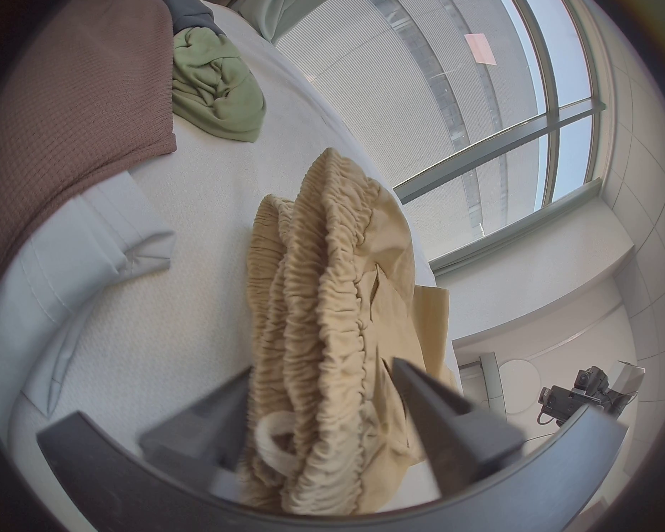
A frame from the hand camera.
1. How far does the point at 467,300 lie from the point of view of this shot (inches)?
65.2
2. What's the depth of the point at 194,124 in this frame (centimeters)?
8.9
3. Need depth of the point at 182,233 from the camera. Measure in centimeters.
7.0
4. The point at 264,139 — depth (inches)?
5.9
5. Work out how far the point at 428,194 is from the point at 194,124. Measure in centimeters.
159.5
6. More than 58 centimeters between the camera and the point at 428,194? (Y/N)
Y
